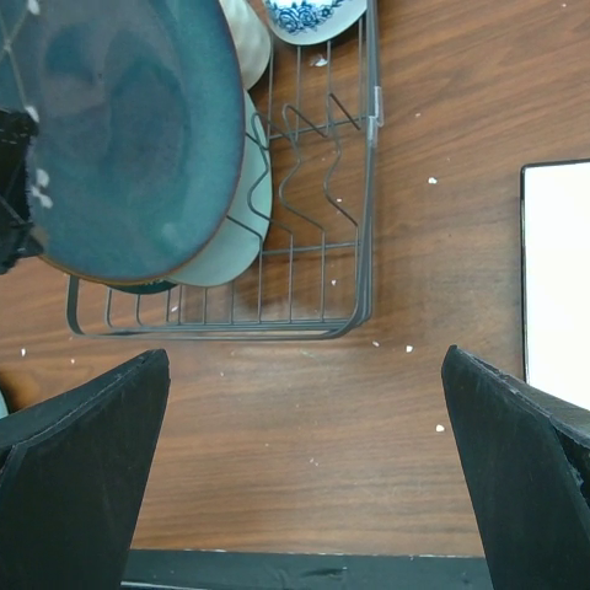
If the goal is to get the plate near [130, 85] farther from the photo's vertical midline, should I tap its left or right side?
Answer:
right
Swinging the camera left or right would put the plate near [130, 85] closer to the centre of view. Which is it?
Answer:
left
